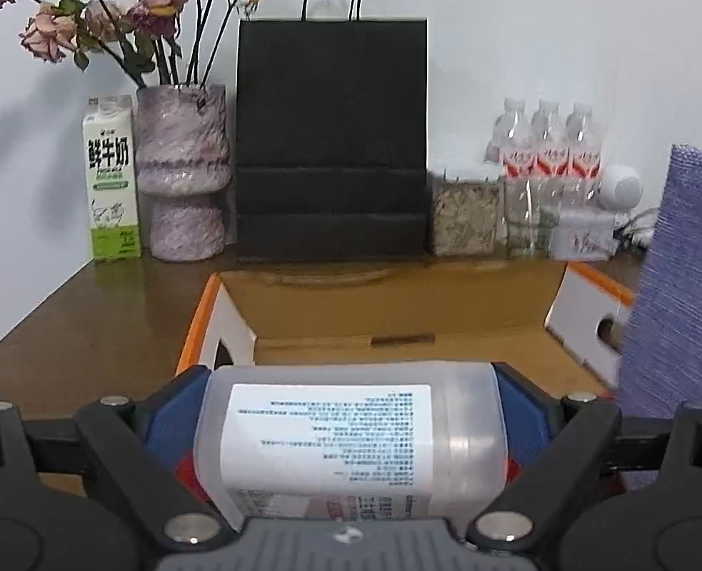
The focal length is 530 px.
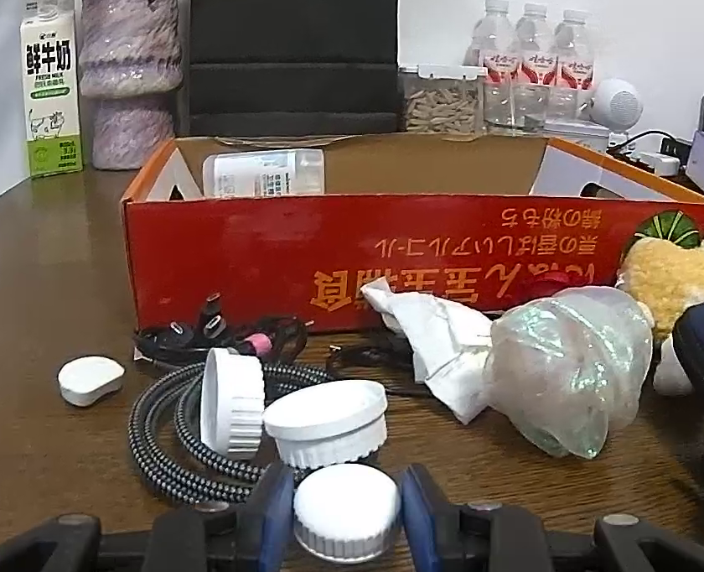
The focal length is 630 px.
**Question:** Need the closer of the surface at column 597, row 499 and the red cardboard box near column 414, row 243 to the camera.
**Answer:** the surface at column 597, row 499

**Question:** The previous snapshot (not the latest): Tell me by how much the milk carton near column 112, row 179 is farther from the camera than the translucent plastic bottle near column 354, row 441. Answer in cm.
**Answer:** roughly 56.9 cm

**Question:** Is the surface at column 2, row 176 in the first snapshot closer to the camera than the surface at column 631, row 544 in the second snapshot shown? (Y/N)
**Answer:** N

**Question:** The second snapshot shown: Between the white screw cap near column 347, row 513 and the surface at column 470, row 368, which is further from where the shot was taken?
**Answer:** the surface at column 470, row 368

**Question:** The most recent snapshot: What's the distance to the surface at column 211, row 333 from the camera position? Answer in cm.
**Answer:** roughly 25.7 cm

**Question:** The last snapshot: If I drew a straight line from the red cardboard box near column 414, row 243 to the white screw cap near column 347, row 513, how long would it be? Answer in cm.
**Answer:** roughly 19.1 cm

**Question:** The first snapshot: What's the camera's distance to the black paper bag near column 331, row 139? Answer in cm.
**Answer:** roughly 68.6 cm

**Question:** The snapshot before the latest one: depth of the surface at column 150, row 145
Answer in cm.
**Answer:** roughly 66.5 cm

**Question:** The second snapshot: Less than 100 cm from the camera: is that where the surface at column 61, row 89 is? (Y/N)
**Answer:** Y

